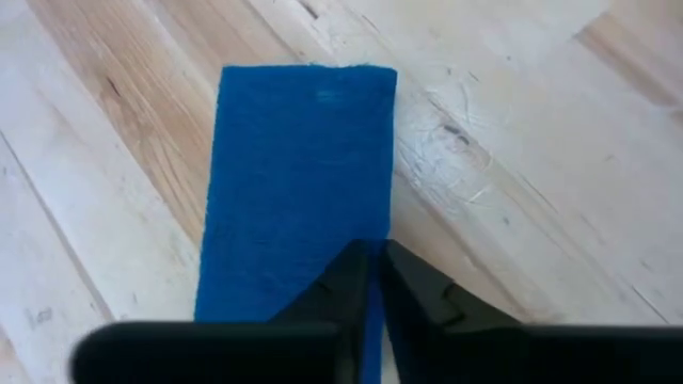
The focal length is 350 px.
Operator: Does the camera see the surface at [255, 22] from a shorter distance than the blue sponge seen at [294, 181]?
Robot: no
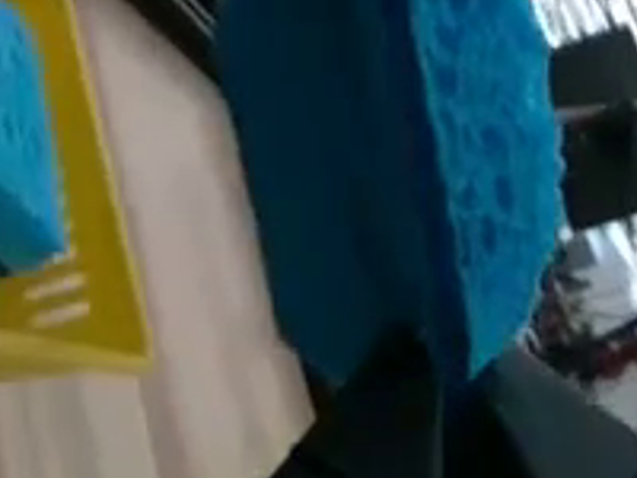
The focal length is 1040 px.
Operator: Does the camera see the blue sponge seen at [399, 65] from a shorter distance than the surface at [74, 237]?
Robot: yes
